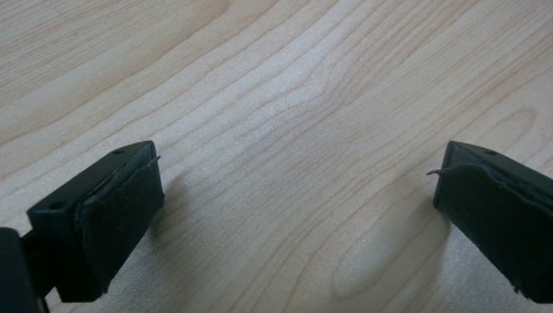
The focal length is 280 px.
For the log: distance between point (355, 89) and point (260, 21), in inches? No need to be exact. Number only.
2
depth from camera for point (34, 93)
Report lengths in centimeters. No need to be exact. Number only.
11
